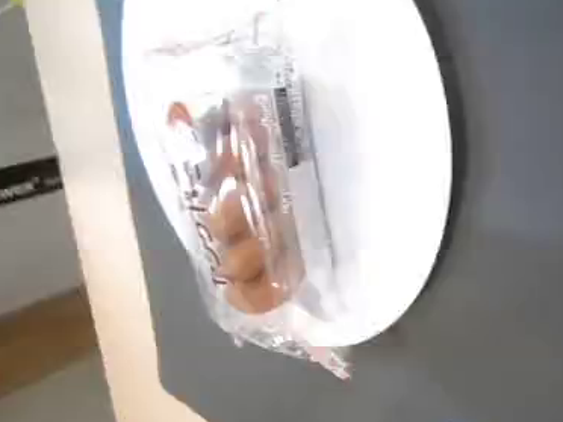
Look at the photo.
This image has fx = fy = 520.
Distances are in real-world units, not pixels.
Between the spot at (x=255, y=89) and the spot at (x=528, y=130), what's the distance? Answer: 10.4 centimeters.
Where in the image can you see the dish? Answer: (x=370, y=126)
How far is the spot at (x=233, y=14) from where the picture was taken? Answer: 23.3 centimeters.
